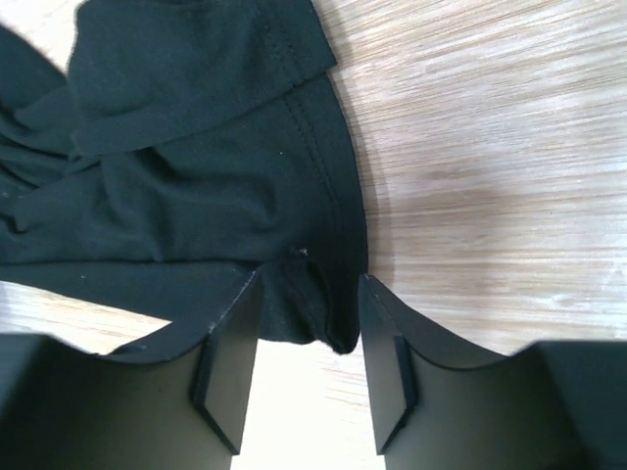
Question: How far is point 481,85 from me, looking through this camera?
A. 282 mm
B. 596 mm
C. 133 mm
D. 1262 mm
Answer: C.

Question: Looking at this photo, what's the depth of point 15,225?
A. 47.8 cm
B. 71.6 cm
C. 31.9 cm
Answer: C.

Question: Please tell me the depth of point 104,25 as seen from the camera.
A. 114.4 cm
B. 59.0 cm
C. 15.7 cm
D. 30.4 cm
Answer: C.

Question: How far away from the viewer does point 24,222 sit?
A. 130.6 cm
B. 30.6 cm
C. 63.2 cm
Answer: B.

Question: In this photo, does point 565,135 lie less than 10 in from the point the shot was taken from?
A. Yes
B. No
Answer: A.

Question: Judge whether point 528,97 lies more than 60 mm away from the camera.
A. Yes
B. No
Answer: A.

